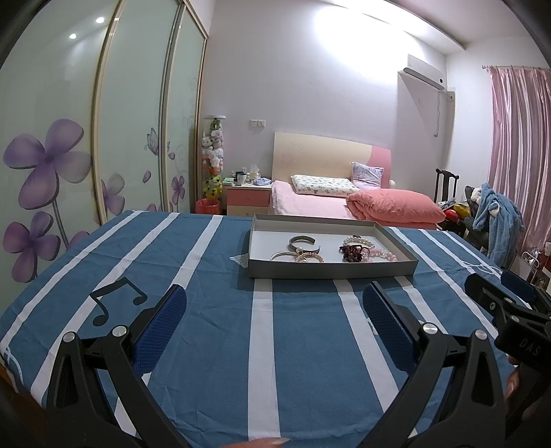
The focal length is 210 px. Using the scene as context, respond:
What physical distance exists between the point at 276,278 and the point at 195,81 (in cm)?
229.9

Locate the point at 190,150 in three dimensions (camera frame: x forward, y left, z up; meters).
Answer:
(2.010, 0.883, 0.766)

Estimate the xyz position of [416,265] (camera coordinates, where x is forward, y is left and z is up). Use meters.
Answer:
(0.339, -0.273, -0.080)

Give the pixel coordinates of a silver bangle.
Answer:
(303, 242)

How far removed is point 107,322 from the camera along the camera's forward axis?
0.19 meters

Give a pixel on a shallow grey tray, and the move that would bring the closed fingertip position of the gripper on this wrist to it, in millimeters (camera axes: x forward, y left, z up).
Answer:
[331,271], offset (196, -90, -41)

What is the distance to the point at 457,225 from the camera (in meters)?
1.80

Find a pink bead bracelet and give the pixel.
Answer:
(382, 254)

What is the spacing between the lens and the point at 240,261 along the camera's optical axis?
0.37 m

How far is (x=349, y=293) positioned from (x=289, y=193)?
1692mm

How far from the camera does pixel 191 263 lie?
1.133 feet

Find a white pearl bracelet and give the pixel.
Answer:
(358, 240)

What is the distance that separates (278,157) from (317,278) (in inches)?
81.33

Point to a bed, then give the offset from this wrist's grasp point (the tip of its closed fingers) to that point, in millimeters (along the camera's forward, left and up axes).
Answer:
(342, 204), offset (1656, -585, 199)

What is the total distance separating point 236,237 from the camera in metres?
0.45

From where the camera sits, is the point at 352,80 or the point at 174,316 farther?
the point at 352,80

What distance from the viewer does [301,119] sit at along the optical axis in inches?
84.97

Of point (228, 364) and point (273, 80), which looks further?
point (273, 80)

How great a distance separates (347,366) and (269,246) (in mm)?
280

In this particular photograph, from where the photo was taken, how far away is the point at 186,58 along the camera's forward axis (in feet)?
4.51

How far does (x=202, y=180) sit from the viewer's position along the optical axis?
214.9 centimetres

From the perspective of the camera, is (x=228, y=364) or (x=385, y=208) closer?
(x=228, y=364)
